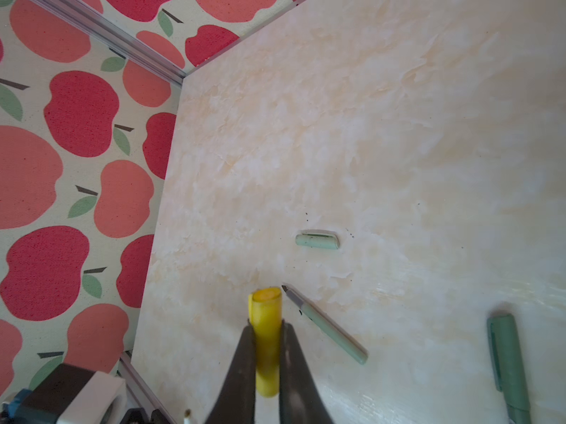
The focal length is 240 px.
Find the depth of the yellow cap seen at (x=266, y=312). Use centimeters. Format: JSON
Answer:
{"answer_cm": 8.7}
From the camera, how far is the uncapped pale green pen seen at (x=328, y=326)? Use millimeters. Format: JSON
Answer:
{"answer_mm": 278}
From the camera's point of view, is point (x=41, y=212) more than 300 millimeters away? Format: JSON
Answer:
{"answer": true}
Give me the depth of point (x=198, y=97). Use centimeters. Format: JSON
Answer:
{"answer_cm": 56.4}
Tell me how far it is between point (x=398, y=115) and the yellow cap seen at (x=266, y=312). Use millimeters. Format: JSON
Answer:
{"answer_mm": 267}
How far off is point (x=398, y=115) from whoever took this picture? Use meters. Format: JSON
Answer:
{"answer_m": 0.273}
